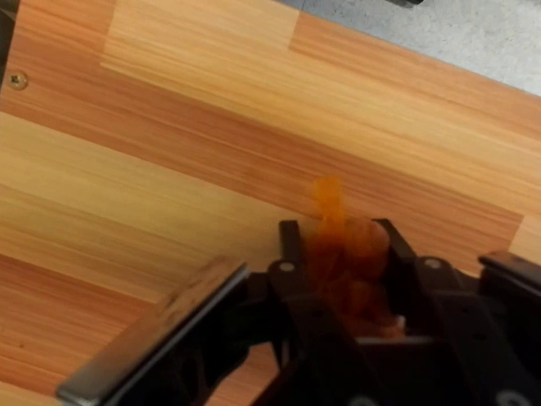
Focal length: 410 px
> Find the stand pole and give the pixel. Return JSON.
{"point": null}
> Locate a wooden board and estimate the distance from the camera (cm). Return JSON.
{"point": [136, 113], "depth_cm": 17.3}
